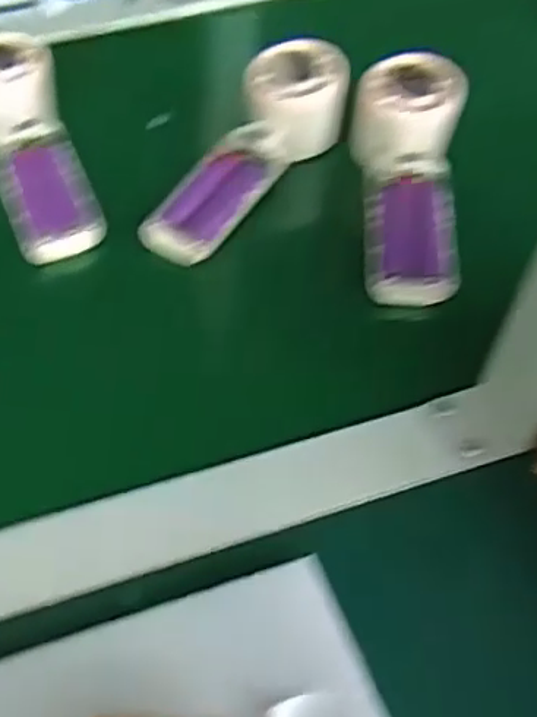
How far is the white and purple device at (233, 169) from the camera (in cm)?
53.6
